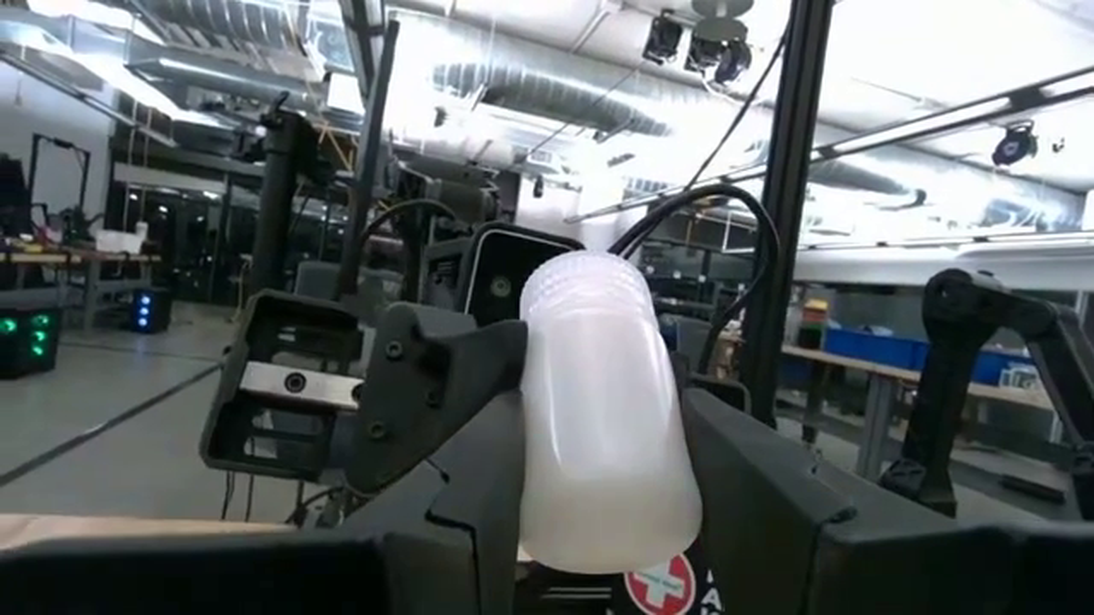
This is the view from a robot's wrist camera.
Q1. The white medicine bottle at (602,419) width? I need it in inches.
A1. 1.1 inches

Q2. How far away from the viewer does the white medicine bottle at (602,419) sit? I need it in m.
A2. 0.094 meters

